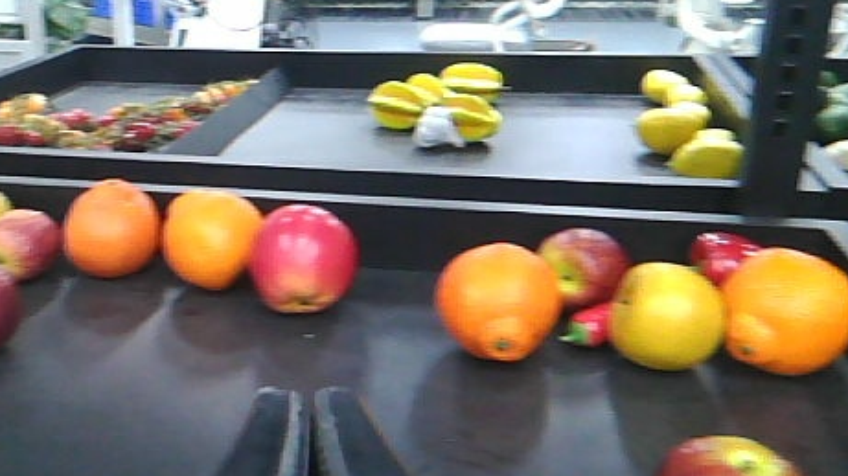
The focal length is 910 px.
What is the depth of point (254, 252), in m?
0.804
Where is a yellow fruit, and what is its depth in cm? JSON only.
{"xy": [666, 309], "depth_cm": 67.1}
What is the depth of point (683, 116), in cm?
122.0
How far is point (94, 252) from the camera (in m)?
0.870
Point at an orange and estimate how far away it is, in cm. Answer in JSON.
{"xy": [499, 304], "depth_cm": 69.1}
